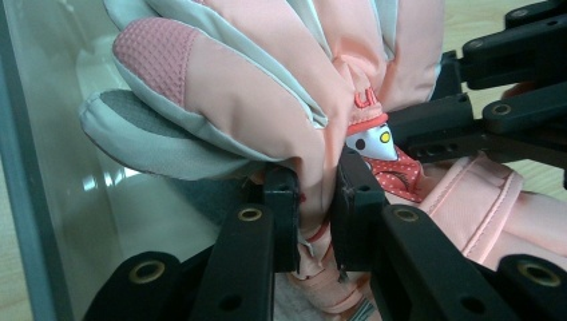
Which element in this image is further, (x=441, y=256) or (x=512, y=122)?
(x=512, y=122)

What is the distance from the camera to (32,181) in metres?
0.09

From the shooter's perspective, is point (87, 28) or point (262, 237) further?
point (87, 28)

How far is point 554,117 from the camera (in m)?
0.08

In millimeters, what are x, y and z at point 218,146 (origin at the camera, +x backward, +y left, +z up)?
(-80, 18, 4)

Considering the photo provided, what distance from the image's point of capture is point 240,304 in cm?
4.8

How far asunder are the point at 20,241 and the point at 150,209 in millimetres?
88

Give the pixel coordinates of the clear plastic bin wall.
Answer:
[46,201]

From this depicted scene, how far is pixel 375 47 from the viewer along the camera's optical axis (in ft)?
0.30

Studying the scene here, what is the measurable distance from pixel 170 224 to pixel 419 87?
5.69 inches

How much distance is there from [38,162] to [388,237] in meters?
0.11

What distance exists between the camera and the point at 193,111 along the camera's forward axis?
72 mm

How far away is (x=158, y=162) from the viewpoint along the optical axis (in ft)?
0.26

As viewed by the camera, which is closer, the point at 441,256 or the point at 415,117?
the point at 441,256

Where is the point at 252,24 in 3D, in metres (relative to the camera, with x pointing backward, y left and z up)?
(-0.073, 0.008, 0.035)

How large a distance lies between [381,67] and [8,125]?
118mm

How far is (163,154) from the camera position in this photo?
7.8cm

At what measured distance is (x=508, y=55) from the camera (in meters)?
0.12
